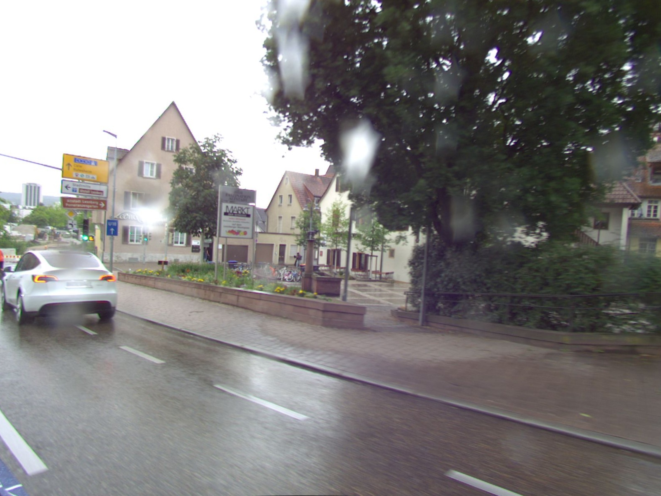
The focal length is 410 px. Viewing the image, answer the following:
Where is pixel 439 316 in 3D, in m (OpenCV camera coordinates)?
(2.96, 1.82, 11.44)

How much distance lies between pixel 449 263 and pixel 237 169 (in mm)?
14418

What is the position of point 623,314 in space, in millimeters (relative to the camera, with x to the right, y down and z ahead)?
(4682, 1035, 6904)

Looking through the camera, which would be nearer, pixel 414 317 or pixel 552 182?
pixel 552 182

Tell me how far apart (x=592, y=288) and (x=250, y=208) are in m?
11.1

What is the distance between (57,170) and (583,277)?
71.7 ft

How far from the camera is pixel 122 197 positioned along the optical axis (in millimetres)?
37953

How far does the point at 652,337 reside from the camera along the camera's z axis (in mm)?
6290

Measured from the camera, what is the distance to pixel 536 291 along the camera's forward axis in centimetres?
786

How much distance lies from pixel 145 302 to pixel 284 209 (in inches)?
1567

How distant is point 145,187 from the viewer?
39.0 metres

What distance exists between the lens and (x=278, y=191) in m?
53.1

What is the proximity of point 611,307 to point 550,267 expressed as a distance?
42.5 inches

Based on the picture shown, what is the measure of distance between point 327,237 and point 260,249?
1274 centimetres

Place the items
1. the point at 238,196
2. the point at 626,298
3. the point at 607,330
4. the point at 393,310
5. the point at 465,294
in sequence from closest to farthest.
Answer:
the point at 626,298 < the point at 607,330 < the point at 465,294 < the point at 238,196 < the point at 393,310

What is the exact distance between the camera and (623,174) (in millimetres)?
8351

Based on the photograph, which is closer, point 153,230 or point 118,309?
point 118,309

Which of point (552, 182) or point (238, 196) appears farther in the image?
point (238, 196)

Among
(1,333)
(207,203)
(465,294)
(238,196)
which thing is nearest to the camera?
(1,333)

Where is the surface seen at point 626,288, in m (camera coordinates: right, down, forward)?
(4.48, 0.60, 6.52)

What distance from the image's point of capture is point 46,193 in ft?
63.1

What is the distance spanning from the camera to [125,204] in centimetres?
3805

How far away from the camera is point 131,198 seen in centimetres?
3852
